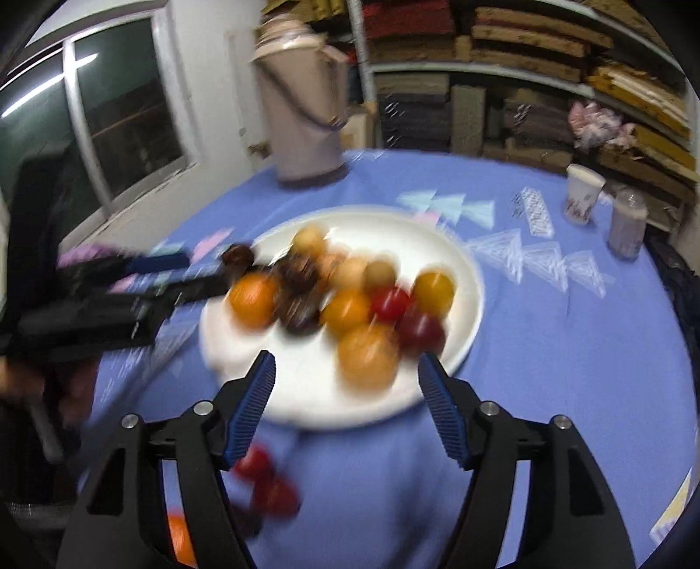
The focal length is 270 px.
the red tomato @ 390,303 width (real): 1.1 in.
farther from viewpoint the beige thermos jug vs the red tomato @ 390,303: The beige thermos jug.
